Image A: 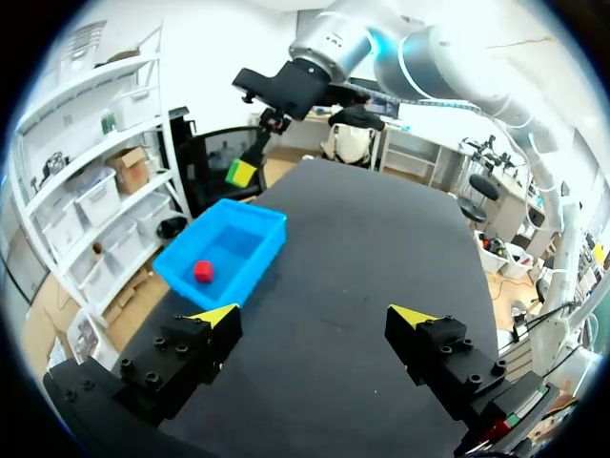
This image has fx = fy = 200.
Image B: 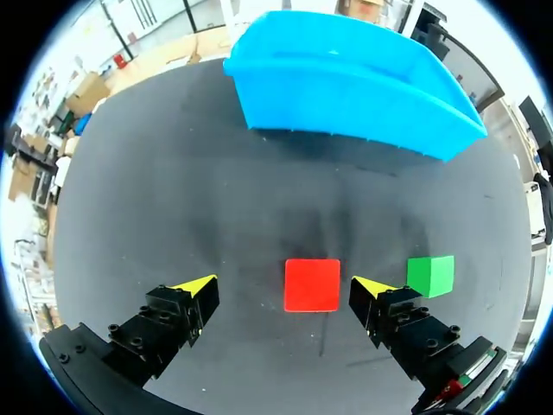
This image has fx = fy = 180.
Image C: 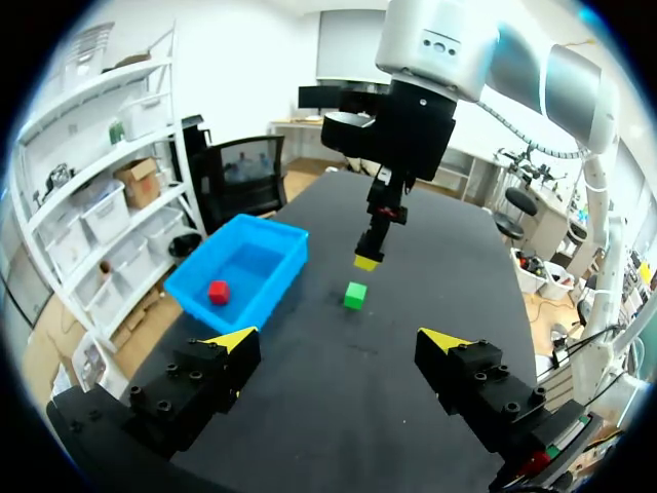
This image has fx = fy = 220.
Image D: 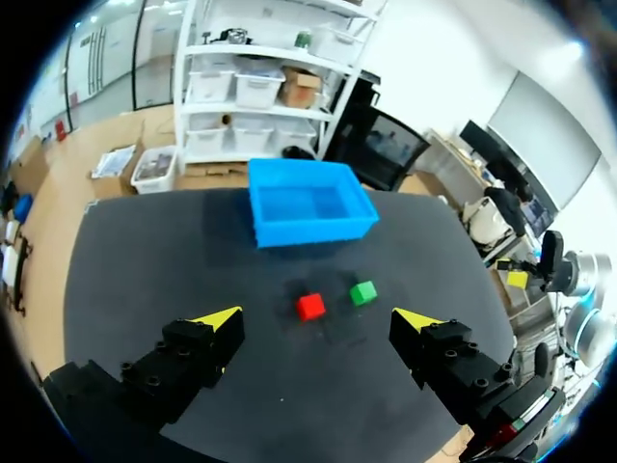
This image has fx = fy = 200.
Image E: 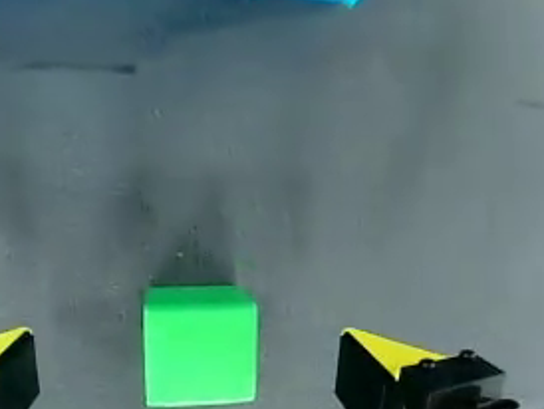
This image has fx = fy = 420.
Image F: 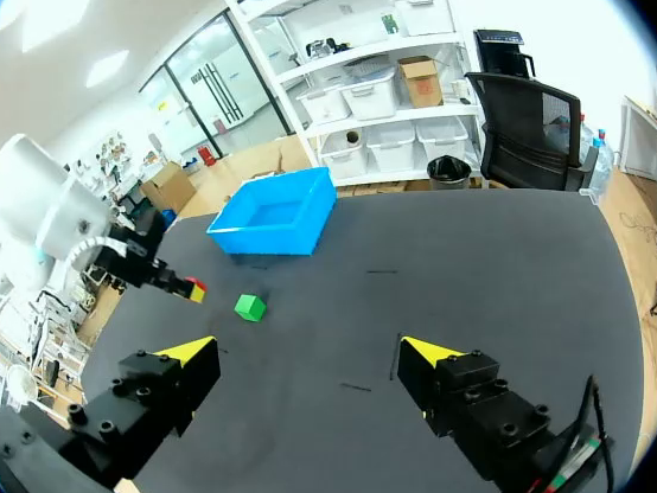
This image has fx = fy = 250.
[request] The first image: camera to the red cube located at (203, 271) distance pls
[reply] ~31.6 cm
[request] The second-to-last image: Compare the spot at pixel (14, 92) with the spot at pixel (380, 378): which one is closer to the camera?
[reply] the spot at pixel (380, 378)
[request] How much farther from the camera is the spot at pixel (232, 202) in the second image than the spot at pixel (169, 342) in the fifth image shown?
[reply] 3.1 cm
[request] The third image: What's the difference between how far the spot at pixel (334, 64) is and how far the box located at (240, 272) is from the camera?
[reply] ~201.3 cm
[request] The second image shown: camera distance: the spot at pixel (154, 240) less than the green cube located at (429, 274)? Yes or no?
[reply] no
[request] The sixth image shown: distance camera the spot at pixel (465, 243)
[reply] ~31.9 cm
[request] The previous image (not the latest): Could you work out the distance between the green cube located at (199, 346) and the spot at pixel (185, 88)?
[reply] ~7.9 cm
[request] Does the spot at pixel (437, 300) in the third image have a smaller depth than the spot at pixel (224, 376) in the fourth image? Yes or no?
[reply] no
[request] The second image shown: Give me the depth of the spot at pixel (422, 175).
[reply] ~13.8 cm
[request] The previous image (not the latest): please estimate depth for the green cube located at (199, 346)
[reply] ~10.0 cm
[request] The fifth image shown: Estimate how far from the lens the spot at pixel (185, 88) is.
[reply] ~12.8 cm
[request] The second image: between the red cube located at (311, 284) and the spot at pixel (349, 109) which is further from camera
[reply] the spot at pixel (349, 109)
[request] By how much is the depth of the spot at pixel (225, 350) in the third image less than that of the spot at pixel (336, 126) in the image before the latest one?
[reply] 7.1 cm
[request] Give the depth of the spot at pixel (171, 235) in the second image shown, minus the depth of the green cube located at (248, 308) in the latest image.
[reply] -21.9 cm
